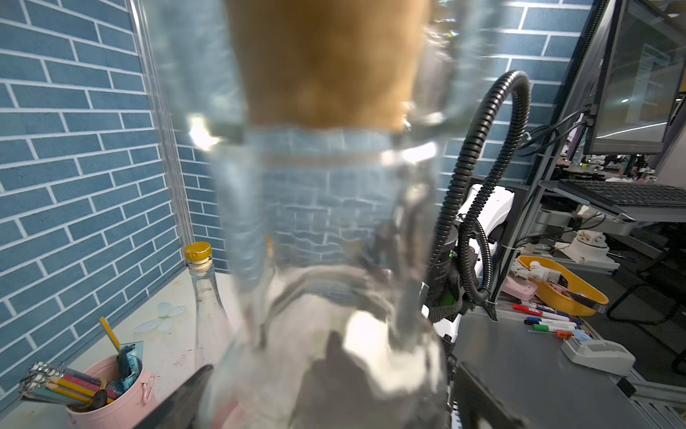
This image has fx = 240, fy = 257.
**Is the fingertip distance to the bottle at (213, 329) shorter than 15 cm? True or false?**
False

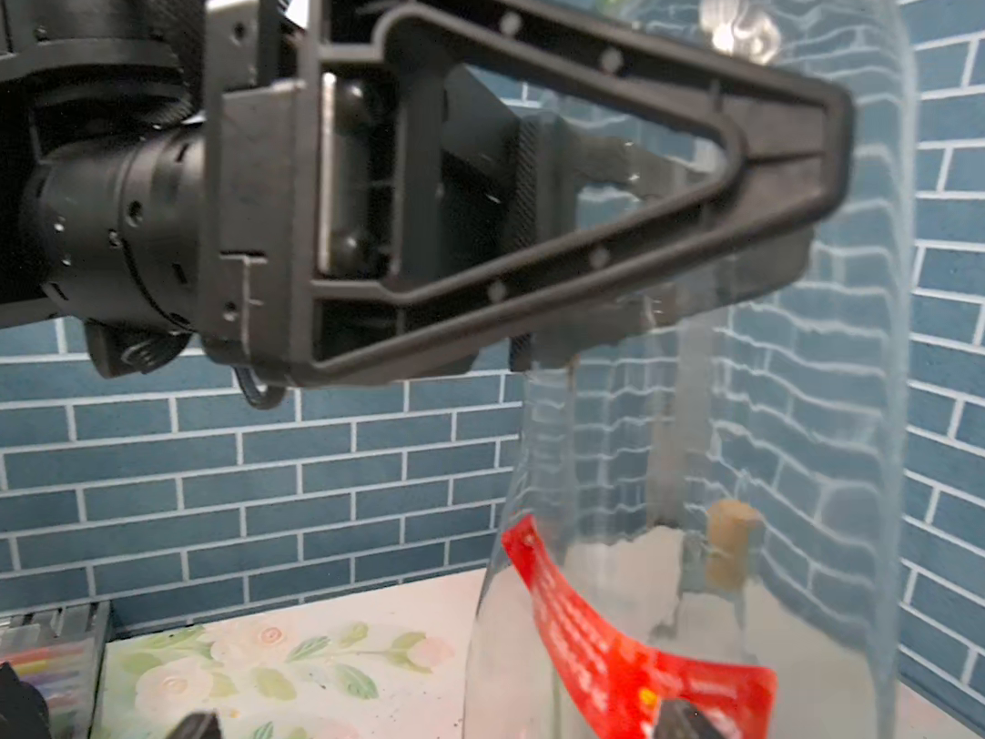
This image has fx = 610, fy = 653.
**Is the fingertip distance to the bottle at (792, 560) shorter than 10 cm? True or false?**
True

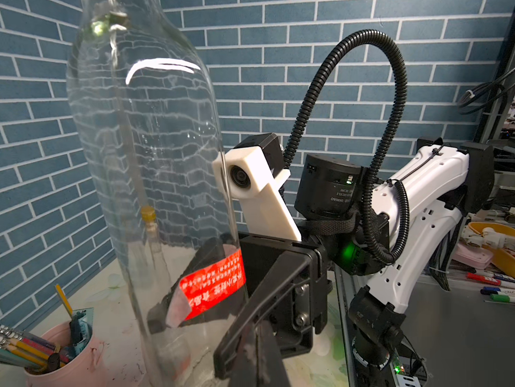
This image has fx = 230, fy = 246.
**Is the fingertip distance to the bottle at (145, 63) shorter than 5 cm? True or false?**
False

